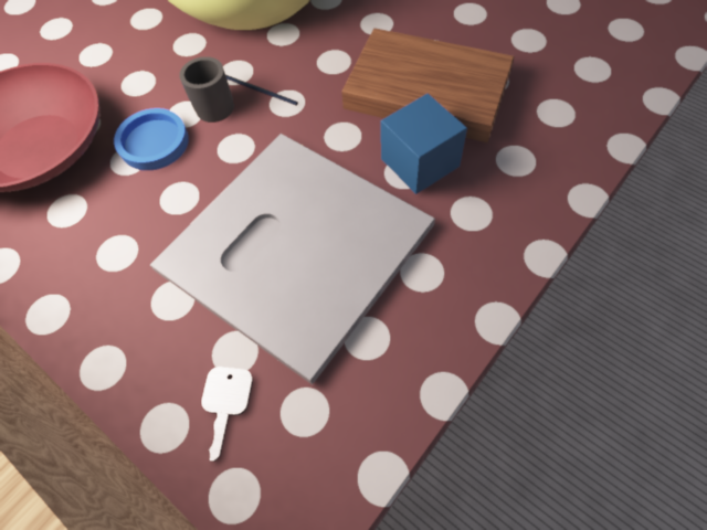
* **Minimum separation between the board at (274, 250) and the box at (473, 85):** 2.1 inches
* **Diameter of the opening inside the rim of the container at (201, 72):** 1.0 inches
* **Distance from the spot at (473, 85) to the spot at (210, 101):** 7.9 inches
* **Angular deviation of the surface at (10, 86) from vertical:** 37 degrees
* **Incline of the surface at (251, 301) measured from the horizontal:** 0 degrees
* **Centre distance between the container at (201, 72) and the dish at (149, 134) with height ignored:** 2.2 inches
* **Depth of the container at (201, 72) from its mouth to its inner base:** 1.4 inches
